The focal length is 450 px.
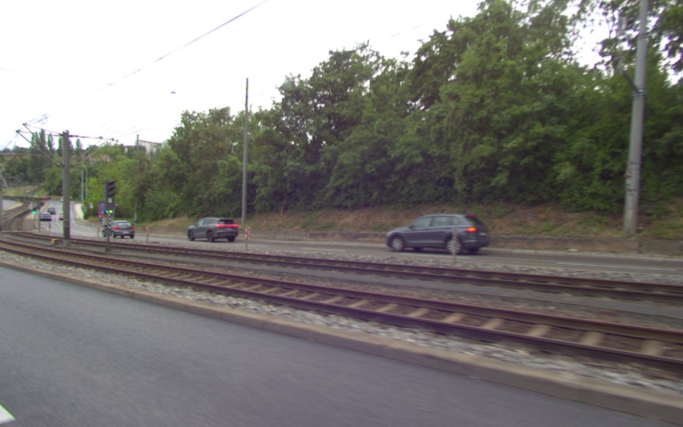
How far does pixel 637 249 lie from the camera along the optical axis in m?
16.9

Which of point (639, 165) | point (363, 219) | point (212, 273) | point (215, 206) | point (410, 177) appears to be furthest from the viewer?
point (215, 206)

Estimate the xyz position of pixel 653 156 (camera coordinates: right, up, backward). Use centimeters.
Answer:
(1267, 226, -1916)

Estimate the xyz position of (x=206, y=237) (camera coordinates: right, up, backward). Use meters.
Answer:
(-9.20, -1.56, -30.29)

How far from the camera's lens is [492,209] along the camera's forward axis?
72.3 feet

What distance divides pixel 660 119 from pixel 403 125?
11.9m

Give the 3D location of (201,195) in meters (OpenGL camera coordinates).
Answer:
(-13.88, 1.77, -43.99)

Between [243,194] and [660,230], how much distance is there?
2783 centimetres

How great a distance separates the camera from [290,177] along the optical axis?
30006 mm

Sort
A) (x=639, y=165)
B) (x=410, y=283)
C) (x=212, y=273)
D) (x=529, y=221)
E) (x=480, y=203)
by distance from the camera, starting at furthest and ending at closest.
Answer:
(x=480, y=203)
(x=529, y=221)
(x=639, y=165)
(x=212, y=273)
(x=410, y=283)

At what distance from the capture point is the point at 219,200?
3998 centimetres

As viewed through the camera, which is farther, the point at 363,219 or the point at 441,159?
the point at 363,219

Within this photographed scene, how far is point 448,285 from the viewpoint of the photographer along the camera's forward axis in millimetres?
9248

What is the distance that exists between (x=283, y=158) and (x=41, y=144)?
1498cm

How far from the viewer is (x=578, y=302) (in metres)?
7.53

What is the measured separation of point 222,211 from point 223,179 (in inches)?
133

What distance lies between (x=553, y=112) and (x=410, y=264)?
11.1 m

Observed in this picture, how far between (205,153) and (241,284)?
32.9 m

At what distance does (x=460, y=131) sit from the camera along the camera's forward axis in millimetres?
22596

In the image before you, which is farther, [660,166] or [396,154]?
[396,154]

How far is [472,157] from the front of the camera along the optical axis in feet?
72.1

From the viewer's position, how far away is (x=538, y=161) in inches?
786

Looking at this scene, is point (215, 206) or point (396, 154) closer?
point (396, 154)
